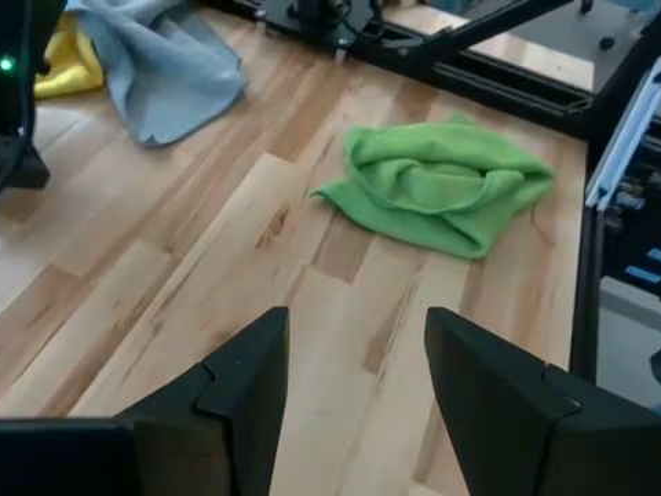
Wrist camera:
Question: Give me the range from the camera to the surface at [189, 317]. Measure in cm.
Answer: approximately 33.1 cm

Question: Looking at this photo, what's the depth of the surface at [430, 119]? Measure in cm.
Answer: approximately 50.9 cm

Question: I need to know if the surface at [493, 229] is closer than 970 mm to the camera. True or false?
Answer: true

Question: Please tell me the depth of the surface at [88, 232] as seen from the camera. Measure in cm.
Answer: approximately 36.1 cm

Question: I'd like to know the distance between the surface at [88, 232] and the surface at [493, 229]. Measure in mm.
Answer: approximately 346 mm

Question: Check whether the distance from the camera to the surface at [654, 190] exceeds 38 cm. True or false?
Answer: true

